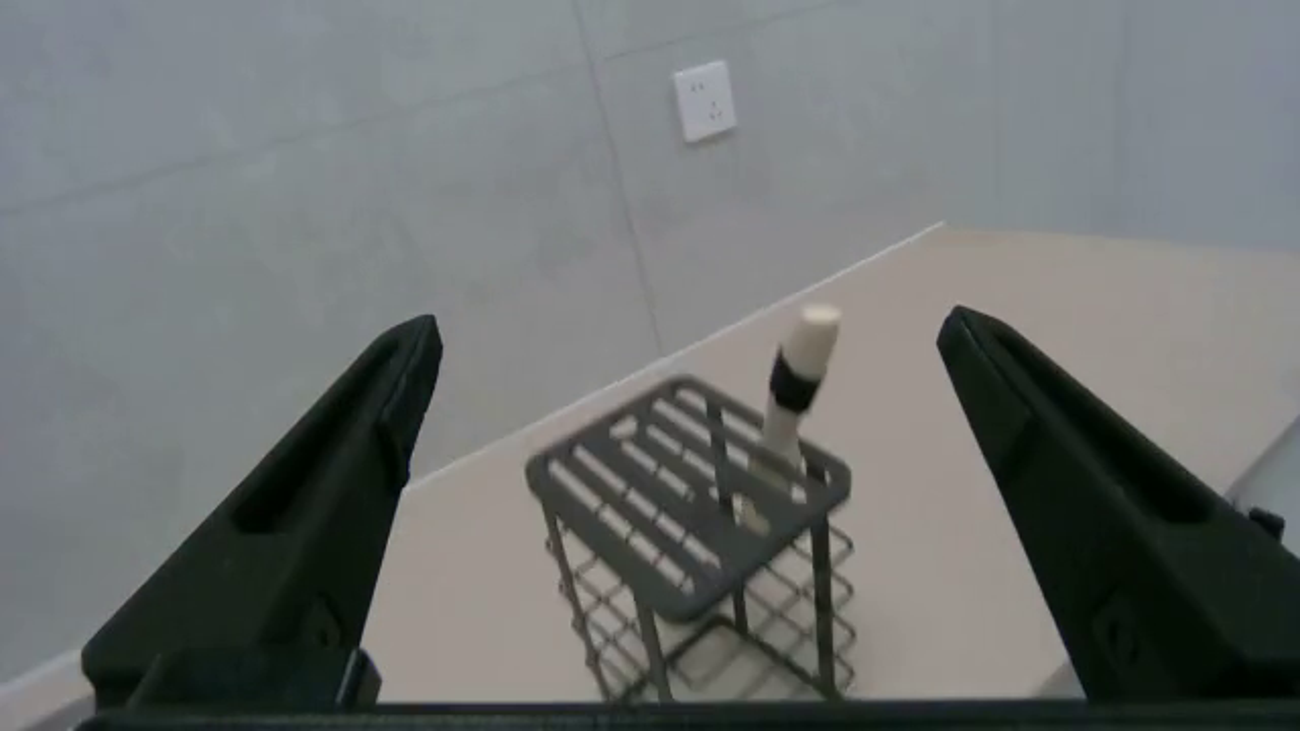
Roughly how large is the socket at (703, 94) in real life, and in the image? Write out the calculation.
Actual size: about 8.9 cm
Edges: (698, 66), (712, 137)
Size in the image = sqrt((712 - 698)^2 + (137 - 66)^2) = 72 px
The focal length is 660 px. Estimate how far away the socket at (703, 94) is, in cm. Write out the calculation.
Depth = focal length * actual size / size in the image = 660 * 8.9 / 72 = 81.6 cm
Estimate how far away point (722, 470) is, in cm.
31.9
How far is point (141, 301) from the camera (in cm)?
58.5
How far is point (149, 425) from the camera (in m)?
0.611
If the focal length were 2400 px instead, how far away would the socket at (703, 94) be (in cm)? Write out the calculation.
Depth = focal length * actual size / size in the image = 2400 * 8.9 / 72 = 296.7 cm
